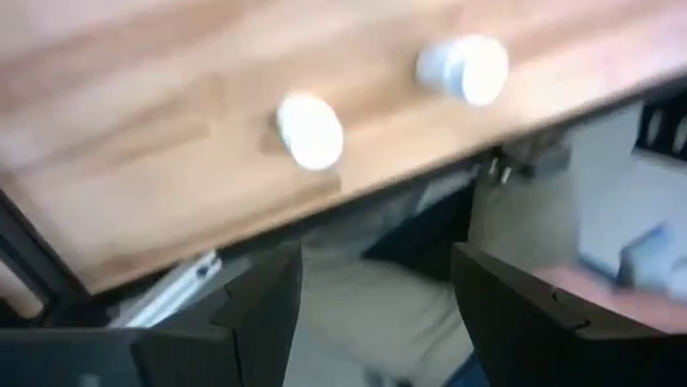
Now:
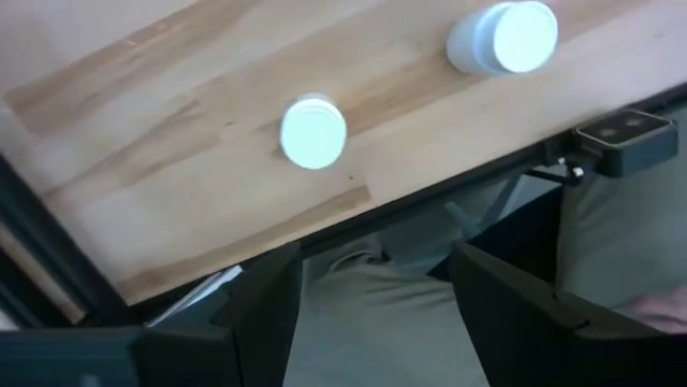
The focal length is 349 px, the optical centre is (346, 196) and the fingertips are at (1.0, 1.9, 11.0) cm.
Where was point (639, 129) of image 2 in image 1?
[546, 149]
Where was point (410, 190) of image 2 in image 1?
[375, 184]
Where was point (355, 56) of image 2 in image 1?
[342, 67]
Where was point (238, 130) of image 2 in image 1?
[227, 122]
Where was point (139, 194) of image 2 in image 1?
[114, 179]
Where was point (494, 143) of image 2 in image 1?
[444, 149]
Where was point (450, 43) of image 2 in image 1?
[420, 65]
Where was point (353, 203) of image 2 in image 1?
[325, 193]
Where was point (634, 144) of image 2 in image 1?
[543, 161]
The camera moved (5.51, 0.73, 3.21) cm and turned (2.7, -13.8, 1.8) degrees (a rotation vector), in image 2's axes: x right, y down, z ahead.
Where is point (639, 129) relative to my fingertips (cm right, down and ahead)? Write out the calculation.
Match in image 1: (546, 149)
Lens distortion: small
With the camera's turn undone = (546, 149) rotated by (-2.7, 13.8, -1.8) degrees = (675, 149)
Shift in x = 675 - 639 = 36 px
Pixels from centre = 675 - 346 = 329 px
Depth = (focal length * move right - pixels from centre * move ahead) / shift = (349 * 5.51 - 329 * 3.21) / 36 = (1922.99 - 1056.09) / 36 = 866.9 / 36 = 24.1 cm
Right of the camera ≈ 20.6 cm
Down from the camera ≈ -4.7 cm
From the fingertips = (right, down, depth) - fingertips = (20.6, -4.7, 24.1) - (1.0, 1.9, 11.0) = (19.6, -6.6, 13.1) cm
Is that point where the fingertips would close? no
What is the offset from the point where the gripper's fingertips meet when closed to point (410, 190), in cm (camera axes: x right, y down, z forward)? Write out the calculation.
Match in image 1: (375, 184)
Lens distortion: small
With the camera's turn undone = (375, 184) rotated by (-2.7, 13.8, -1.8) degrees = (463, 198)
Shift in x = 463 - 410 = 53 px
Pixels from centre = 463 - 346 = 117 px
Depth = (focal length * move right - pixels from centre * move ahead) / shift = (349 * 5.51 - 117 * 3.21) / 53 = (1922.99 - 375.57) / 53 = 1547.42 / 53 = 29.2 cm
Right of the camera = (x - centre x) * depth / focal length = (410 - 346) * 29.2 / 349 = 5.4 cm
Down from the camera = (y - centre y) * depth / focal length = (190 - 196) * 29.2 / 349 = -0.5 cm
From the fingertips = (right, down, depth) - fingertips = (5.4, -0.5, 29.2) - (1.0, 1.9, 11.0) = (4.4, -2.4, 18.2) cm
Is that point where the fingertips would close? no
